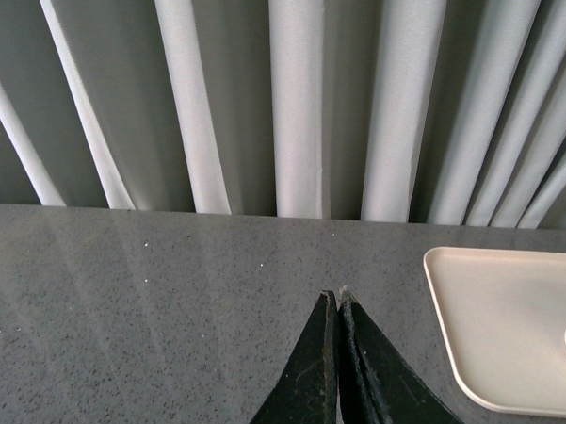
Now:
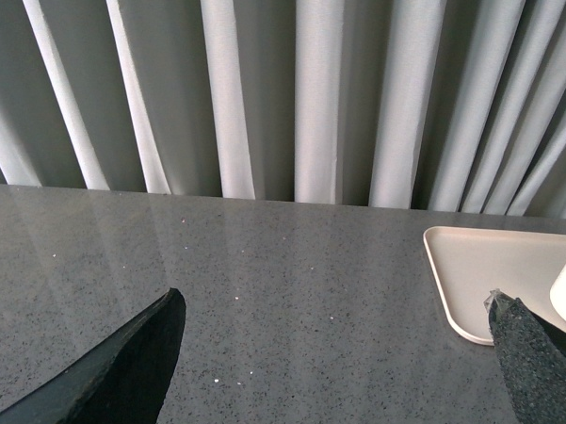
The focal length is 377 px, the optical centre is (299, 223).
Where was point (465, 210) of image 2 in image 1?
[471, 223]
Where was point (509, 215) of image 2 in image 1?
[521, 228]
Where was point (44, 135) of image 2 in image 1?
out of view
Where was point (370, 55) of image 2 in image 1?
[359, 47]
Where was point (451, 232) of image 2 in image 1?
[455, 253]
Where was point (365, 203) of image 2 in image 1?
[357, 216]
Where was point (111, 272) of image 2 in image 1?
[54, 316]
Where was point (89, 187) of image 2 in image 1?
[43, 203]
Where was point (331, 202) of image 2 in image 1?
[318, 216]
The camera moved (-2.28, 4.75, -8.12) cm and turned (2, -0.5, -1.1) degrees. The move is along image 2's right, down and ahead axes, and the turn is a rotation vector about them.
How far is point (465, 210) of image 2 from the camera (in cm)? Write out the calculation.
Match in image 1: (471, 223)
Lens distortion: small
With the camera's turn undone = (471, 223) rotated by (-2, 0.5, 1.1) degrees = (475, 240)
Disparity in y = 240 − 210 = 30 px
Pixels from centre = 240 − 223 = 17 px
Depth = (focal length × move down − pixels from centre × move ahead) / disparity = (377 × 4.75 − 17 × (-8.12)) / 30 = (1790.75 − (-138.04)) / 30 = 1928.79 / 30 = 64.3 cm
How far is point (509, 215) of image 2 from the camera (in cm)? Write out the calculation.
Match in image 1: (521, 228)
Lens distortion: small
With the camera's turn undone = (521, 228) rotated by (-2, 0.5, 1.1) degrees = (525, 246)
Disparity in y = 246 − 215 = 31 px
Pixels from centre = 246 − 223 = 23 px
Depth = (focal length × move down − pixels from centre × move ahead) / disparity = (377 × 4.75 − 23 × (-8.12)) / 31 = (1790.75 − (-186.76)) / 31 = 1977.51 / 31 = 63.8 cm
